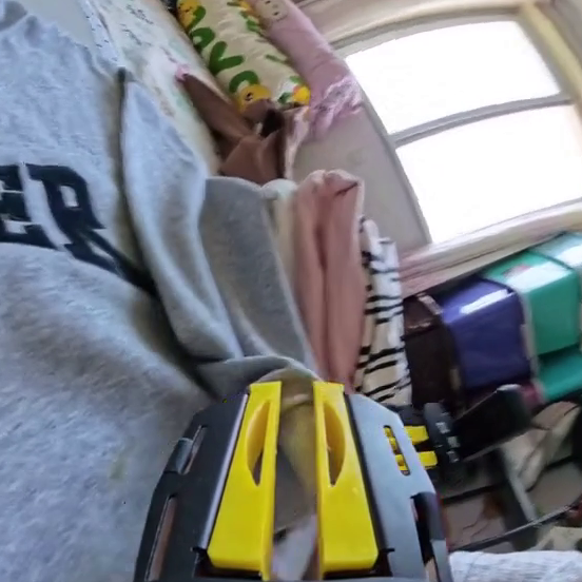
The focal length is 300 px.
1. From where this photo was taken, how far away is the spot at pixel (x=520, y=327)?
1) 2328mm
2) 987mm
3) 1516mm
2) 987mm
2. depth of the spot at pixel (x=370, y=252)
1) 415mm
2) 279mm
1) 415mm
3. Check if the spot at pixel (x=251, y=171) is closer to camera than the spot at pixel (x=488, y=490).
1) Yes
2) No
1) Yes
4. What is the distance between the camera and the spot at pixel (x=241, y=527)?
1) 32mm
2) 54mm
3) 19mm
2) 54mm
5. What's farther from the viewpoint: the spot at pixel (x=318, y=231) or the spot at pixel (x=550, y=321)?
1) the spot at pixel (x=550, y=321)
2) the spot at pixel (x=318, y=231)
1) the spot at pixel (x=550, y=321)
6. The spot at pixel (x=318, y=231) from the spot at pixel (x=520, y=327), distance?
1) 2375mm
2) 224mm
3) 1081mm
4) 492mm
3) 1081mm
